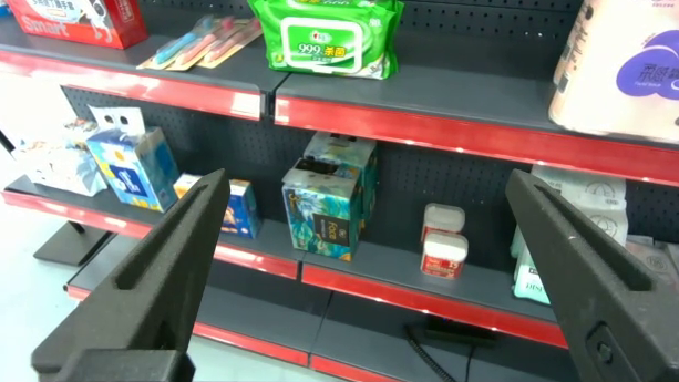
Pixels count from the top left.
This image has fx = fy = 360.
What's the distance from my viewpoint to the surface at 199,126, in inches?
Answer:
37.9 inches.
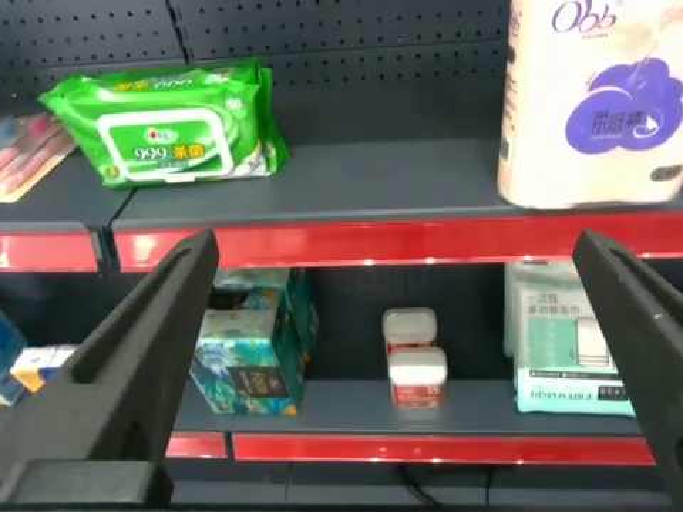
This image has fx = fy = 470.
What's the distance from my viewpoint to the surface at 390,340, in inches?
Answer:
28.2 inches.
